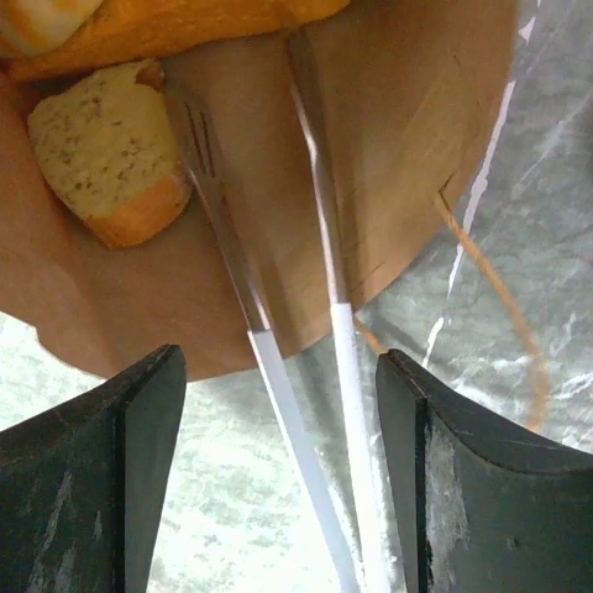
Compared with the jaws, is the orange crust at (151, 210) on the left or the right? left
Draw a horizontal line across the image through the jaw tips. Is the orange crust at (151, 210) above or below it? above
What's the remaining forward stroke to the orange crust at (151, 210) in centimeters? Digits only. 13.8
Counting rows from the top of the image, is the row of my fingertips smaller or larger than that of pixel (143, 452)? smaller
